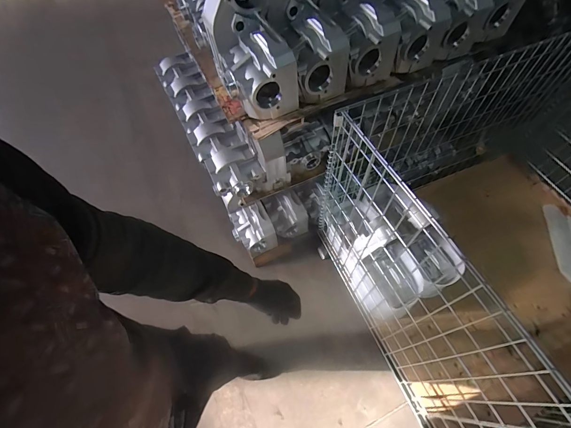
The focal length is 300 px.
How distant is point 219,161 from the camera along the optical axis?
1073mm

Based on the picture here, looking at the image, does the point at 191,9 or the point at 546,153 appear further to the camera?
the point at 546,153

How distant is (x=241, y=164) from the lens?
3.530ft

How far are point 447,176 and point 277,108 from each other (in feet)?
3.472

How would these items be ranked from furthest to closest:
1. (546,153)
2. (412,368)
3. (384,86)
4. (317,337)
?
(546,153) → (317,337) → (412,368) → (384,86)

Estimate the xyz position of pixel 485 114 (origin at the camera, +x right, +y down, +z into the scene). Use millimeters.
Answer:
(765, -381, 1150)

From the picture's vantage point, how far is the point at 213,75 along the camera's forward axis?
3.355ft

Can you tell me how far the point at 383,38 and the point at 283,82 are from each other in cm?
29.1

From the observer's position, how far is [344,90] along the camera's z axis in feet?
3.008

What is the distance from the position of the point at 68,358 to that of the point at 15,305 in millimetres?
52

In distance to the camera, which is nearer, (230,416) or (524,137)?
(230,416)

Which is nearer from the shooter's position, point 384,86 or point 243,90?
point 243,90

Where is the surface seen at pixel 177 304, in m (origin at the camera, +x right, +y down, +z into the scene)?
(-0.494, 0.417, 1.379)

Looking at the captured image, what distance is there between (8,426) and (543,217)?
6.135ft

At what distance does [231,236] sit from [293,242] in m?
0.453

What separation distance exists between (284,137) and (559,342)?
129.2cm

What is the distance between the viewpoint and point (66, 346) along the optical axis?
202 mm

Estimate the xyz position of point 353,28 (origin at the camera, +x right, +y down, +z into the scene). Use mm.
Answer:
(188, -512, 832)

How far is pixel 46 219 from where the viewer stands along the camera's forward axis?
20.6 centimetres

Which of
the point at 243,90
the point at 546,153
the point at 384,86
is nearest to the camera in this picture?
the point at 243,90

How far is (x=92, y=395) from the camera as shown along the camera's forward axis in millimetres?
208

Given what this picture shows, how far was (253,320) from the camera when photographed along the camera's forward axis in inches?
51.97

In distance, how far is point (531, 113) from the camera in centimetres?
129.4
